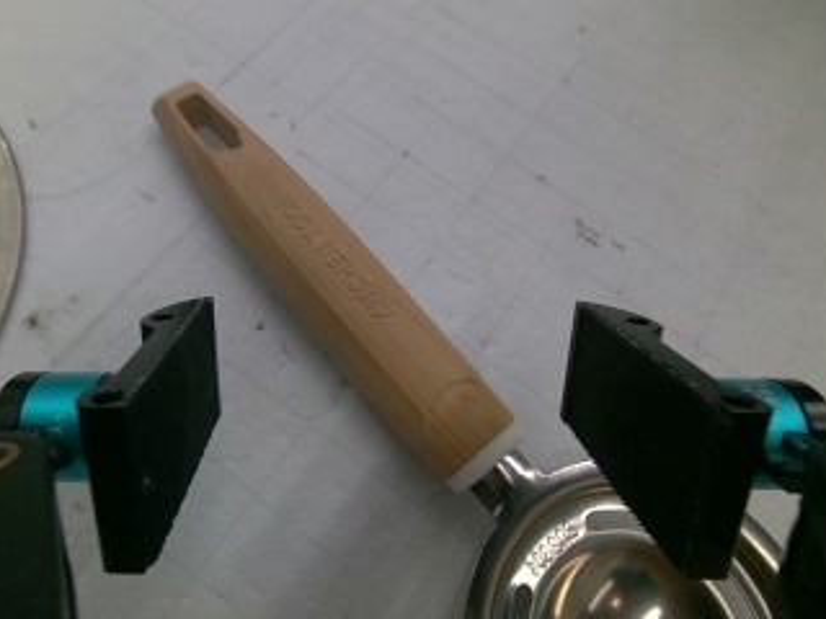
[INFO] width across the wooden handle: 2.2 cm
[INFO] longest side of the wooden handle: 11.8 cm
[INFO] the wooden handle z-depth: 11.5 cm
